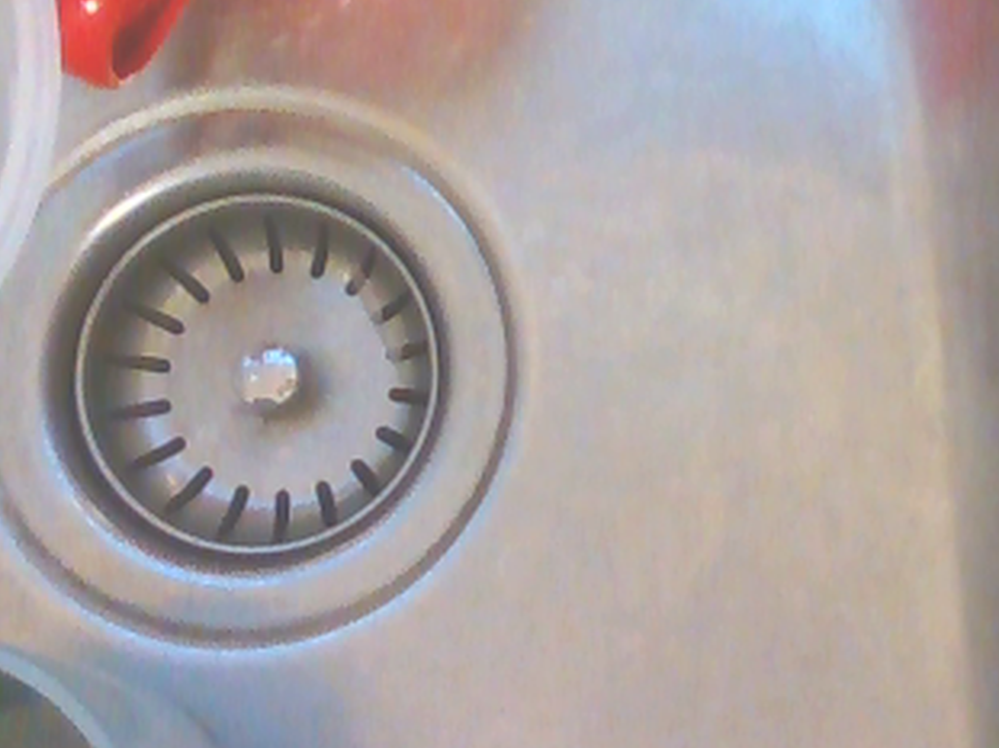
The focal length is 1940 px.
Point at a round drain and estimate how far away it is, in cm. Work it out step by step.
Position in the image: (258, 348)
Opposite edges: (79, 390), (441, 365)
Size in the image = √((441 − 79)² + (390 − 365)²) = 363 px
True size ≈ 7.4 cm
Depth = focal length × true size ÷ size in the image = 1940 × 7.4 ÷ 363 = 39.5 cm
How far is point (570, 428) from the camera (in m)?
0.397
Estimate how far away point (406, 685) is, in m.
0.393
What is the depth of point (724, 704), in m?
0.392
